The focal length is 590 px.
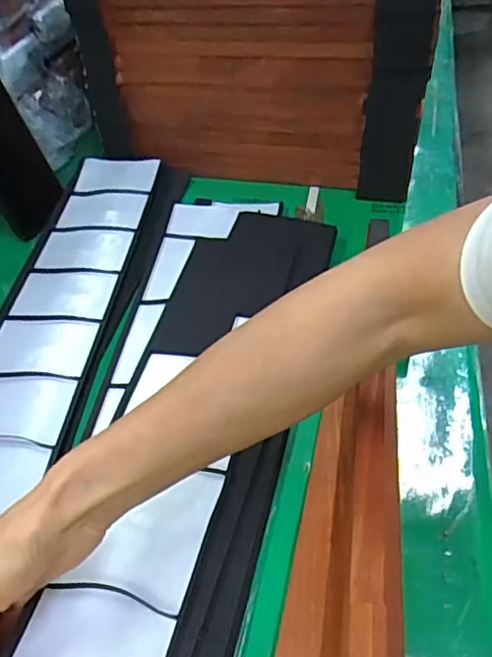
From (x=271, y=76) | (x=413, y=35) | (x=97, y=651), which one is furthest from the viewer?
(x=271, y=76)

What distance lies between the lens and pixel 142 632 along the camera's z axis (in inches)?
12.59

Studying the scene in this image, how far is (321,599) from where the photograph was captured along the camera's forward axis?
32.2cm

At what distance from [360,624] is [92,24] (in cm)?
59.0

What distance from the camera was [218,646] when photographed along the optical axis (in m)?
0.323

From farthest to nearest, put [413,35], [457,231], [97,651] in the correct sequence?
[413,35]
[97,651]
[457,231]

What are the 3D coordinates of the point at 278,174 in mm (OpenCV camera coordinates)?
(36, -170, 675)

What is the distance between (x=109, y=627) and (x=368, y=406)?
198 mm

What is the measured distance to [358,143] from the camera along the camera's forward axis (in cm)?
62.6

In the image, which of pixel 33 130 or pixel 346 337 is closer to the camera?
pixel 346 337

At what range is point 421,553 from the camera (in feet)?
1.207

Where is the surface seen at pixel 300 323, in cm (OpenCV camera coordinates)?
(2.6, -0.2, 28.8)

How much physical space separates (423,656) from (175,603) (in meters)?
0.144

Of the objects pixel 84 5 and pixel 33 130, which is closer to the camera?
pixel 84 5

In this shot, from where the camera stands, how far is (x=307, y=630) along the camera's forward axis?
310 mm

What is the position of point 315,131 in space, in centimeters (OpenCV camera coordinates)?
(7.1, -20.3, 63.0)

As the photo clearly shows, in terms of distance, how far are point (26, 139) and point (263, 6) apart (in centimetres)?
27.7

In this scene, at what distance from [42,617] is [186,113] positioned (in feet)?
1.683

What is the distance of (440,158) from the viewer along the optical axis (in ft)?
2.277

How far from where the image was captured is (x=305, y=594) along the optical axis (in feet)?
1.064

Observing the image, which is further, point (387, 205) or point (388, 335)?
point (387, 205)

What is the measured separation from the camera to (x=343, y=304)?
0.944ft

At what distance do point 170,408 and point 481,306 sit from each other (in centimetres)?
15.5
